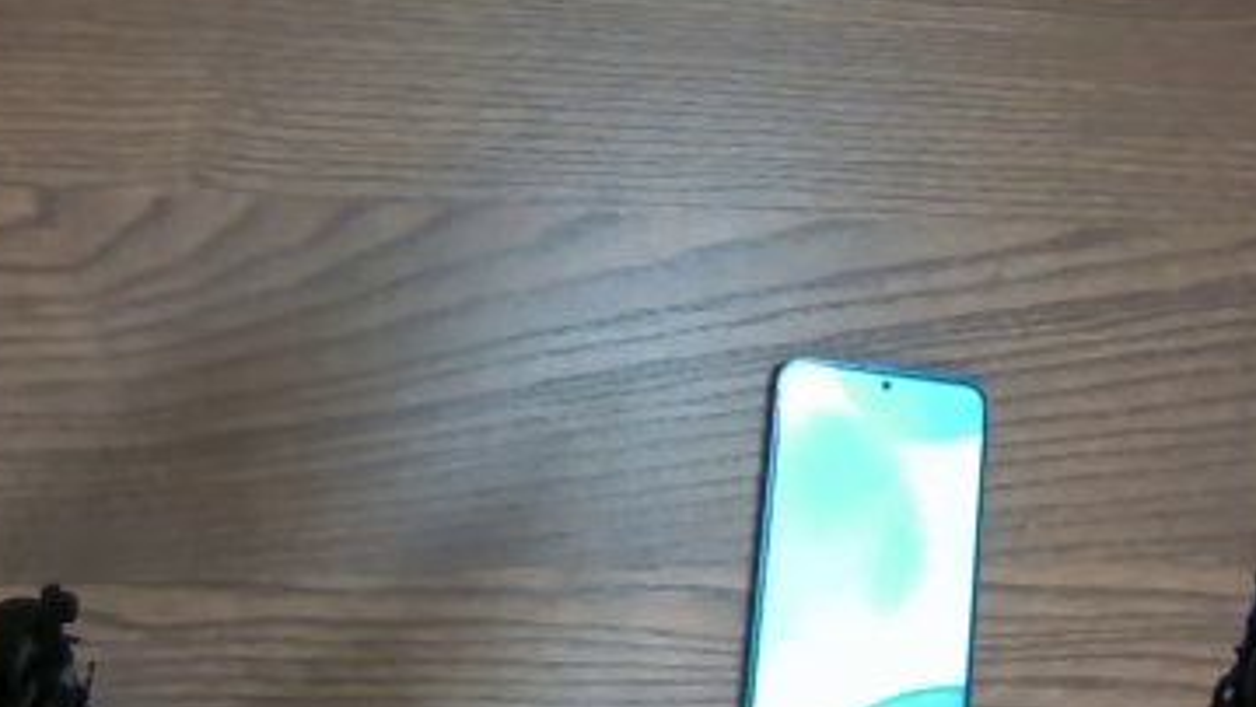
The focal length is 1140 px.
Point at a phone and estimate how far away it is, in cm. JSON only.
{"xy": [872, 519], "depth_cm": 37.9}
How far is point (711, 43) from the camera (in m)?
0.41
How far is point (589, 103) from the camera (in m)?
0.40
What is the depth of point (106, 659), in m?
0.34
